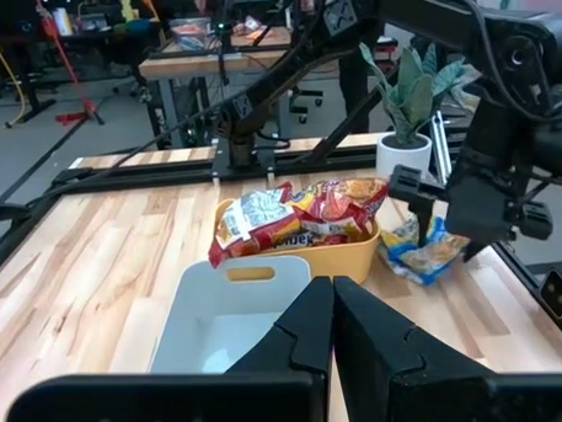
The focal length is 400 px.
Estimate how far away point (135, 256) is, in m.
0.62
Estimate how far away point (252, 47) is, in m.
2.04
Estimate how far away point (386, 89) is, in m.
0.69
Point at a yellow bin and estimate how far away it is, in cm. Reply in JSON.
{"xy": [336, 260], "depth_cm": 48.3}
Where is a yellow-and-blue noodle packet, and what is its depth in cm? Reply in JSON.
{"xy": [418, 263], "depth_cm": 51.8}
